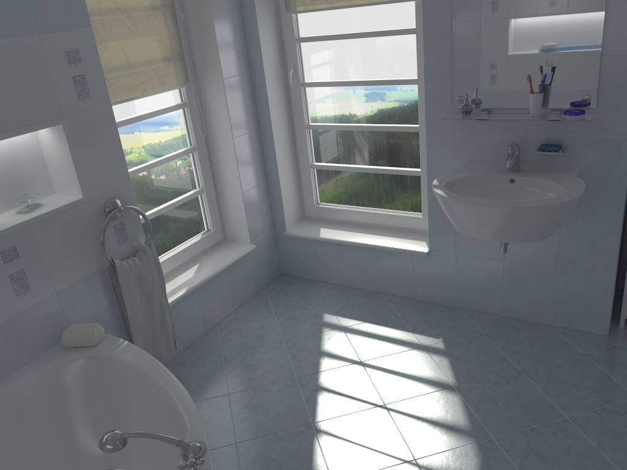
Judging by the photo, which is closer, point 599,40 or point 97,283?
point 599,40

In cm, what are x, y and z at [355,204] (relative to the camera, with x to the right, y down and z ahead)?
(26, -19, 341)

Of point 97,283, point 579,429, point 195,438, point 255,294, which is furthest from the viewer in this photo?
point 255,294

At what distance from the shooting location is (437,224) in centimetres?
293

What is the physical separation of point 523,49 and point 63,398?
2.43m

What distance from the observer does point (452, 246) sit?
2.94m

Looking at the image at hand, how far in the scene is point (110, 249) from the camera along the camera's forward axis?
8.16 ft

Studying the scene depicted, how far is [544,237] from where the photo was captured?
7.50ft

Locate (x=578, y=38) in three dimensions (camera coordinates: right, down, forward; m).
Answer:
(1.10, -0.81, 2.25)

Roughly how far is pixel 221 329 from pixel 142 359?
3.26ft

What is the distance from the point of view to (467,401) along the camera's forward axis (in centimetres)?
237

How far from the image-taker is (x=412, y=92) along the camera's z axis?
2933mm

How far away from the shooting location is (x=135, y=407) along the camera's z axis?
214 cm

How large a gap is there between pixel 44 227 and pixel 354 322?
64.9 inches

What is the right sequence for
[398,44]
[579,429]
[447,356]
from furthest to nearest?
[398,44] > [447,356] > [579,429]

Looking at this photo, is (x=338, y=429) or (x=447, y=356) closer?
(x=338, y=429)

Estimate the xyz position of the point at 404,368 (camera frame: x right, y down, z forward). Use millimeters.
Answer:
(440, 644, 2627)

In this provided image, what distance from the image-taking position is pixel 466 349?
107 inches

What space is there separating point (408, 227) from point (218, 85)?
137 cm

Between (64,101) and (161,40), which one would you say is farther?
(161,40)

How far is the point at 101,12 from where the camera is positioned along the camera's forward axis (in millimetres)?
2496

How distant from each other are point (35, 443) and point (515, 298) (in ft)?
7.62

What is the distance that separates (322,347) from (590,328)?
1.35m
